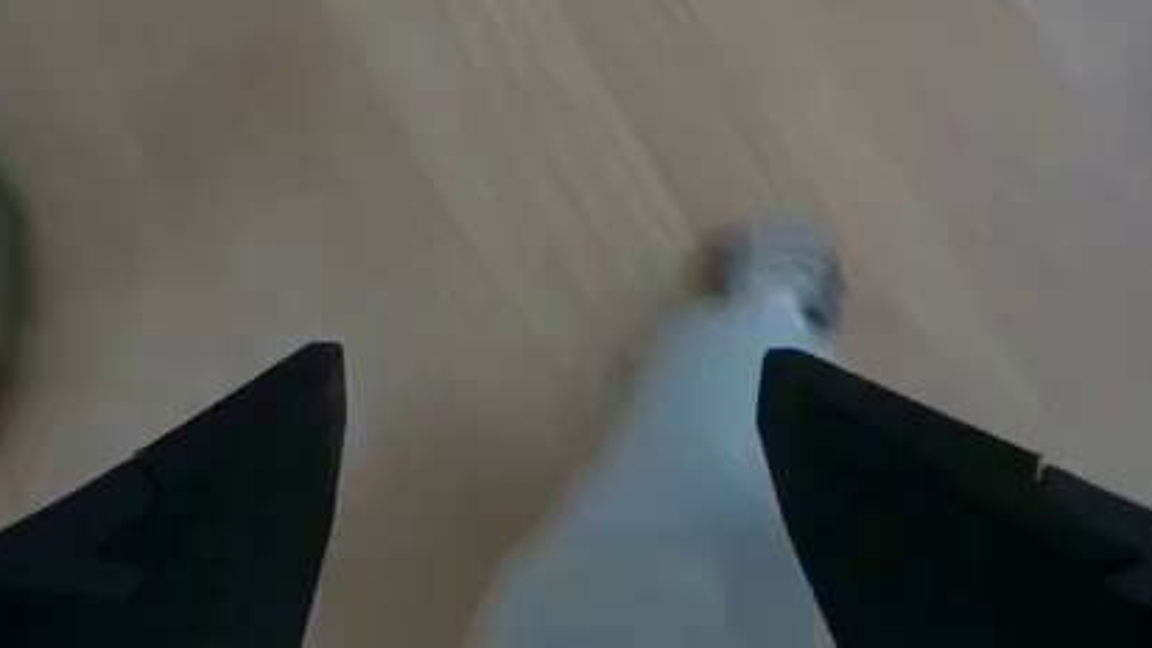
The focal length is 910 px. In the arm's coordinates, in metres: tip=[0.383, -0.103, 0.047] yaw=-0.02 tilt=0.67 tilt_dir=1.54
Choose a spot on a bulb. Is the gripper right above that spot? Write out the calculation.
Bulb: at (664, 520)
Going straight down, the gripper lands at: (520, 414)
Offset right in the image ≈ 0.023 m
Offset up in the image ≈ -0.018 m
Image right, in the arm's axes = (cos(yaw), sin(yaw)) = (cos(-0.02), sin(-0.02)) = (1.000, -0.020)
Image up, in the arm's axes = (-sin(yaw), cos(yaw)) = (0.020, 1.000)
Move = offset right · image right + offset up · image up = 0.023 · (1.000, -0.020) + (-0.018) · (0.020, 1.000) = (0.023, -0.018) m
Target = tip + move = (0.383, -0.103) + (0.023, -0.018) = (0.406, -0.121) m
Length of the move = √(0.023² + (-0.018)²) = 0.029 m
Lined up (within 0.02 m)? 0.029 ≥ 0.02, so no
